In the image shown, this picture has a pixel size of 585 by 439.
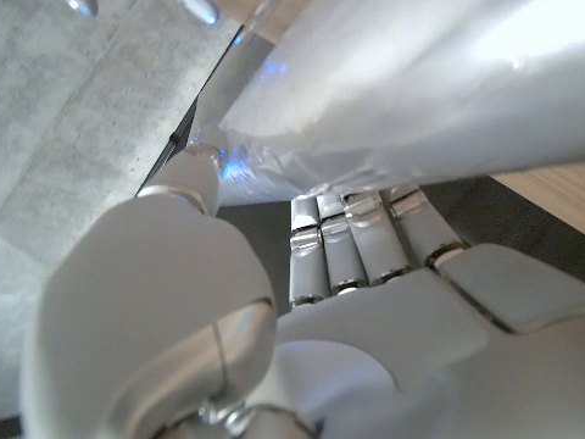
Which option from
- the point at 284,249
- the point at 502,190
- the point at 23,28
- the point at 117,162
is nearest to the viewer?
the point at 502,190

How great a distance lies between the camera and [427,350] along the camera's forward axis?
0.179 feet

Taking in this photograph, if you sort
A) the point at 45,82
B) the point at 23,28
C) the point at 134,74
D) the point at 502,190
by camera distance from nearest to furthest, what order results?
1. the point at 502,190
2. the point at 23,28
3. the point at 45,82
4. the point at 134,74

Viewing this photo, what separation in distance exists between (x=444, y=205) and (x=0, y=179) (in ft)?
3.056

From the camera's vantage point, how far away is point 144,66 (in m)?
0.702

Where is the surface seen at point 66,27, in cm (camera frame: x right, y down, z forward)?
(-45.6, -35.8, 59.0)

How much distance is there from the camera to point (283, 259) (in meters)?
0.496

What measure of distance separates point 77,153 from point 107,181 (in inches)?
3.94

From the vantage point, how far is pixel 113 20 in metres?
0.624

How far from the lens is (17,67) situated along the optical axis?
0.582 meters

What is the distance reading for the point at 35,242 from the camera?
78.0 cm

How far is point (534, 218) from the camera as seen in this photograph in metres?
0.339

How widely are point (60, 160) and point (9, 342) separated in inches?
23.75

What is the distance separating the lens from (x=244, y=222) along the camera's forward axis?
0.557m

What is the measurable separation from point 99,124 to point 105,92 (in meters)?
0.078

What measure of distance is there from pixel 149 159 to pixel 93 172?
14.0cm

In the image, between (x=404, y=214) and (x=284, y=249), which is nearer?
(x=404, y=214)

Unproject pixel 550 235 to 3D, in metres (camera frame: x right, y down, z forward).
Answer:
(0.330, 0.019, 0.326)

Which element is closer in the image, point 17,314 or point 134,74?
point 134,74

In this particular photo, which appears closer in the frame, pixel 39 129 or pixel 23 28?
pixel 23 28

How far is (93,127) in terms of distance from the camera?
71.2 centimetres

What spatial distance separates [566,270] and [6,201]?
1087mm

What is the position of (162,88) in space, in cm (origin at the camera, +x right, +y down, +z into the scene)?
(-34.2, -32.0, 75.4)
